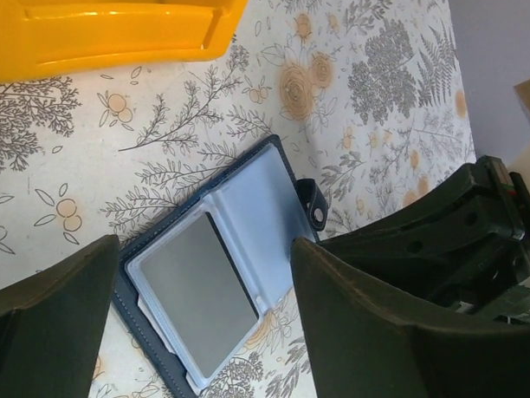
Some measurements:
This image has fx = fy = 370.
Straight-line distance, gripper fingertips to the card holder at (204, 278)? Measured at the fingertips, my distance to the card holder at (204, 278) is 76 mm.
